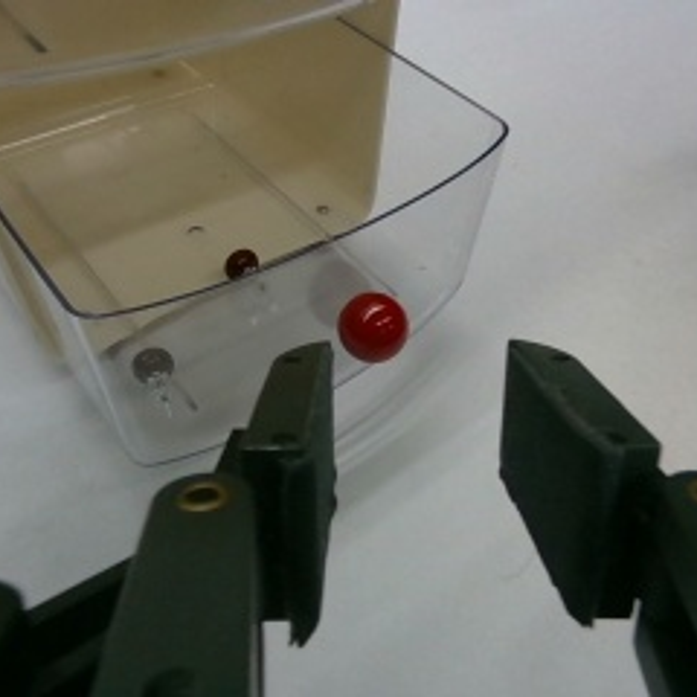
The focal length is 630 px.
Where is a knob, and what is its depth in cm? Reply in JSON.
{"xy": [373, 326], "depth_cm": 15.1}
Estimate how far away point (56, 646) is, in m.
0.06
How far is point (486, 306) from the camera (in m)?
0.24
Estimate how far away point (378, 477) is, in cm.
19.1
